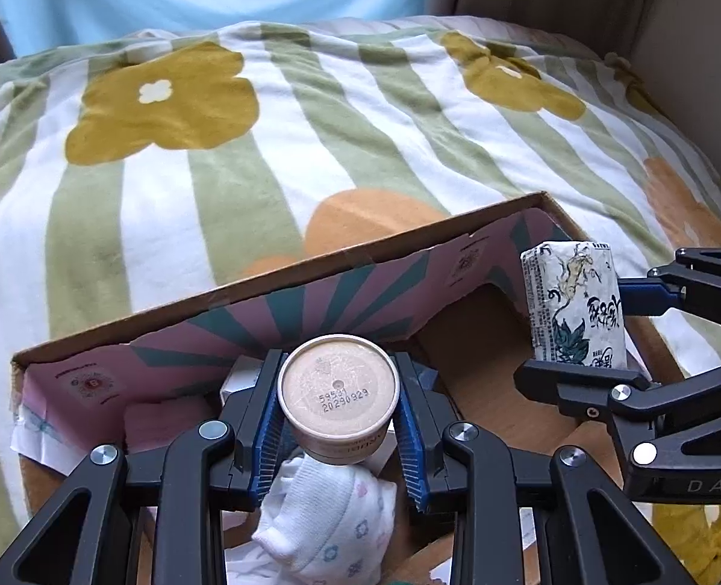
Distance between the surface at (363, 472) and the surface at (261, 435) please approx 10.7 cm
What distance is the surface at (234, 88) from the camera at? Estimated at 38.7 cm.
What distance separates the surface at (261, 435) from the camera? It's 8.2 cm away.
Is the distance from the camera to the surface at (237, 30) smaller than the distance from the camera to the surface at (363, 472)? no
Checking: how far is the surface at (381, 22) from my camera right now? I'd say 62.4 cm.
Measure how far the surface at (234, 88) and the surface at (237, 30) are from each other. Looks like 16.8 cm.
